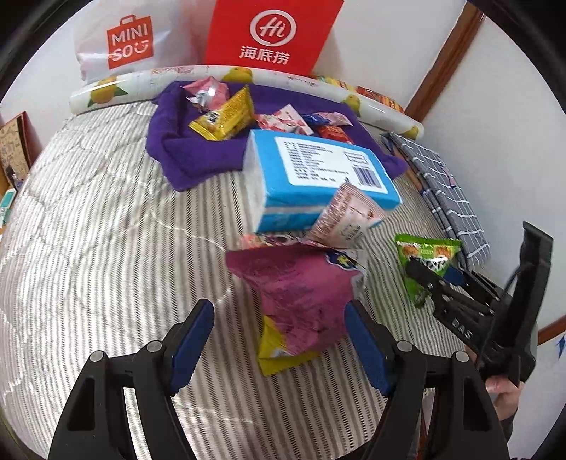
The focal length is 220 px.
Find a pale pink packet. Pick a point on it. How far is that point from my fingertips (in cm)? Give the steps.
Where the fingertips would meet: at (278, 302), depth: about 13.1 cm
Pale pink packet: at (345, 217), depth: about 17.8 cm
Ahead = object depth - fingertip depth = 17.8 - 13.1 = 4.7 cm
Right of the fingertips: about 5.6 cm
Down from the fingertips: about -5.9 cm
Distance = sqrt(ahead^2 + right^2 + down^2) = sqrt(4.7^2 + 5.6^2 + (-5.9)^2) = 9.4 cm
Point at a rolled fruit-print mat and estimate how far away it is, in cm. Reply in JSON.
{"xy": [318, 89], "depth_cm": 34.7}
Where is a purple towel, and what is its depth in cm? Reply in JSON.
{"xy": [191, 151], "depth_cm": 18.9}
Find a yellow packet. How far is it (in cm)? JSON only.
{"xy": [279, 349], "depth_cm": 14.4}
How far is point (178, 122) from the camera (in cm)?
22.8
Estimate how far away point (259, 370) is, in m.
0.144
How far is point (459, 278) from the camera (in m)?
0.181
